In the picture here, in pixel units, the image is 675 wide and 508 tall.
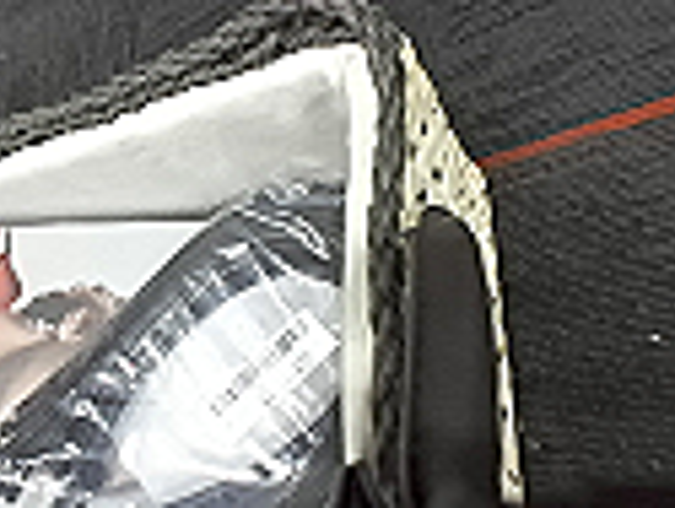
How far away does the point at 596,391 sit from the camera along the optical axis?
242 millimetres

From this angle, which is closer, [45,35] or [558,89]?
[558,89]

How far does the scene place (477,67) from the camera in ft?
0.986

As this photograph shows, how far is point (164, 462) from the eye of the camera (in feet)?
0.720

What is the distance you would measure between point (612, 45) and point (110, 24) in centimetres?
46.6

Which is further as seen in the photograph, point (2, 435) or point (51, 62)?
point (51, 62)

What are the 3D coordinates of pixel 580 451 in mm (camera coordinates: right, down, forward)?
(122, 99, 240)

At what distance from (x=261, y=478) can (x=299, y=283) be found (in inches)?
3.66

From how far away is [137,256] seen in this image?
261mm

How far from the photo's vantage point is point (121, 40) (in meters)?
0.475

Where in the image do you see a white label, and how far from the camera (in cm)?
[213,364], 22.5 cm

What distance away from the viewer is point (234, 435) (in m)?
0.221

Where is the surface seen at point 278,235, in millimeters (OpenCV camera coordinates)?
(-29, -9, 229)

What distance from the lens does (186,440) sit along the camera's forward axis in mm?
221

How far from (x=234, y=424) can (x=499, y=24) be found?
28.0cm

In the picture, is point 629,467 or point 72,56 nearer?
point 629,467

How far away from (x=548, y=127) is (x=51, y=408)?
30.4 centimetres

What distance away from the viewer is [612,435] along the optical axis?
0.235m
